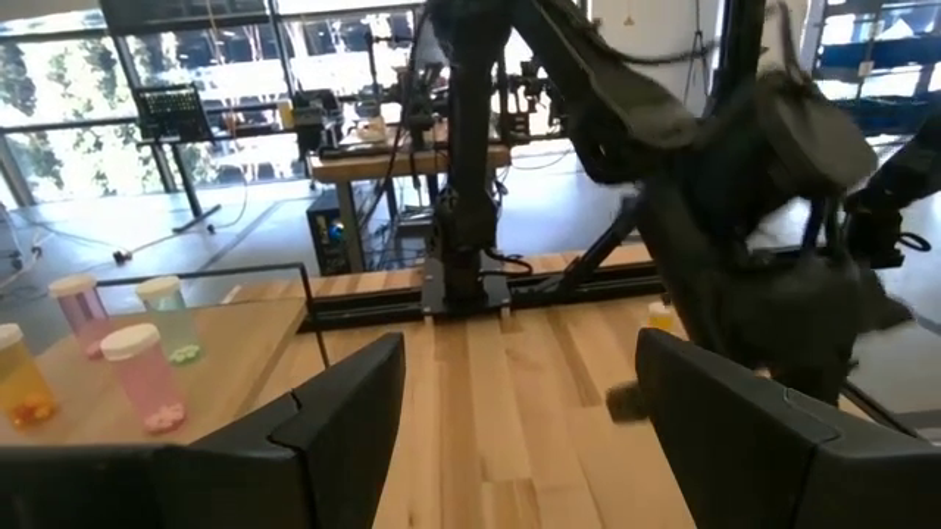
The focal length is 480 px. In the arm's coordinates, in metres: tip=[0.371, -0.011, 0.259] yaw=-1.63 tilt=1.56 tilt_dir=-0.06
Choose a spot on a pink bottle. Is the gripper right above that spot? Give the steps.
Pink bottle: pixel (133, 350)
Going straight down, the gripper lands: below the picture
Error right in the picture ≈ -0.202 m
Error up in the picture ≈ 0.128 m
Picture right, in the arm's axes = (cos(yaw), sin(yaw)) = (cos(-1.63), sin(-1.63)) = (-0.059, -0.998)
Picture up, in the arm's axes = (-sin(yaw), cos(yaw)) = (0.998, -0.059)
Move = error right * picture right + error up * picture up = -0.202 * (-0.059, -0.998) + 0.128 * (0.998, -0.059) = (0.140, 0.194) m
New position = tip + move = (0.371, -0.011) + (0.140, 0.194) = (0.511, 0.183) m
Length of the move = sqrt(0.140^2 + 0.194^2) = 0.239 m
Lined up (within 0.02 m)? 0.239 >= 0.02, so no
